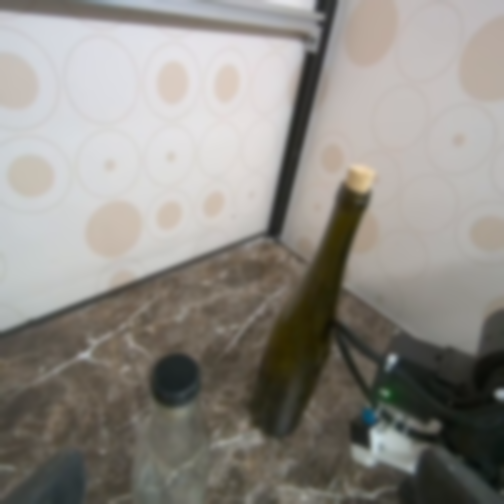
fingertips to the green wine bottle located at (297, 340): 10.6 inches
